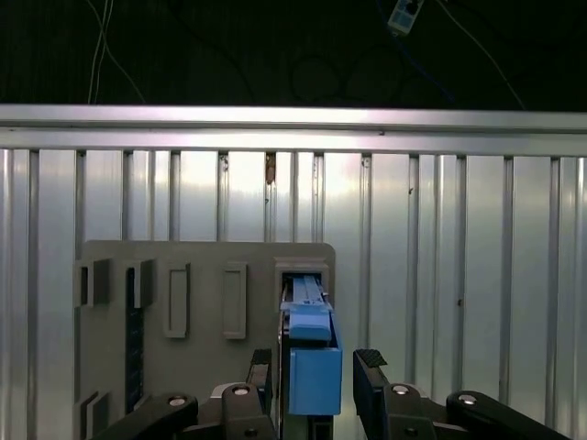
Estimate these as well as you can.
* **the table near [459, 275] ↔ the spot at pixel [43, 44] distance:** 55.5 inches
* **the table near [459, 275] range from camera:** 12.1 inches
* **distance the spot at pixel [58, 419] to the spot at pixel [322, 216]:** 11.1 inches
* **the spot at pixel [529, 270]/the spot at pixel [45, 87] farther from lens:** The spot at pixel [45, 87]
